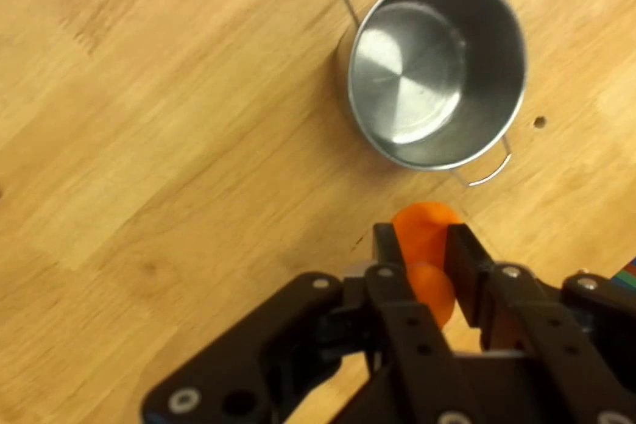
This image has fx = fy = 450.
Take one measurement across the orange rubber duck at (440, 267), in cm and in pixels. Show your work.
True span ≈ 4.5 cm
Edge pixels: (421, 202), (453, 311)
Apparent span = sqrt((453 - 421)^2 + (311 - 202)^2) = 114 px
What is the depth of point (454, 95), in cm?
29.3
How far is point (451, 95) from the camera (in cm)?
29.3
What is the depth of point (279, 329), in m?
0.101
